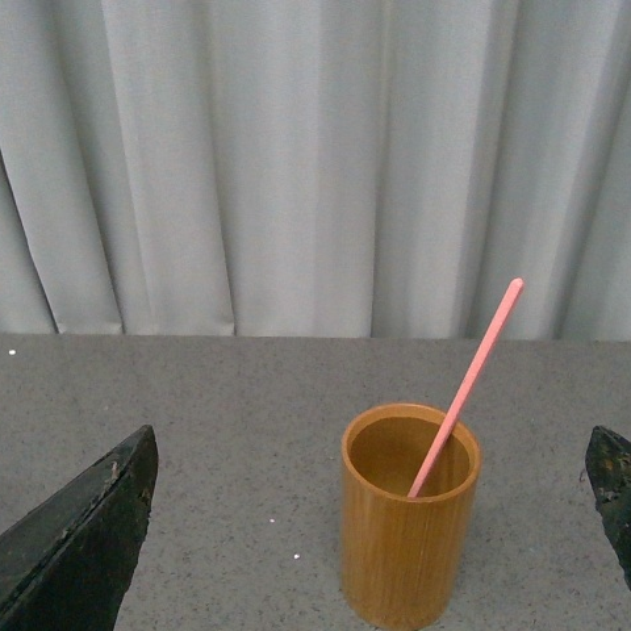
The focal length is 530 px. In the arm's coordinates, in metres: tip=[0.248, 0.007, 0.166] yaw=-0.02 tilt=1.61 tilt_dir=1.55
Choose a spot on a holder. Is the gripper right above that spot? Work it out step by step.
Holder: at (408, 540)
Where the gripper would land: below the image
Gap right in the image: about 0.037 m
Gap up in the image: about 0.126 m
Image right, in the arm's axes = (cos(yaw), sin(yaw)) = (cos(-0.02), sin(-0.02)) = (1.000, -0.020)
Image up, in the arm's axes = (-sin(yaw), cos(yaw)) = (0.020, 1.000)
Move = gap right * image right + gap up * image up = 0.037 * (1.000, -0.020) + 0.126 * (0.020, 1.000) = (0.040, 0.125) m
Goal = tip + move = (0.248, 0.007) + (0.040, 0.125) = (0.288, 0.132) m
Length of the move = sqrt(0.040^2 + 0.125^2) = 0.131 m
Lined up (within 0.02 m)? 0.131 >= 0.02, so no
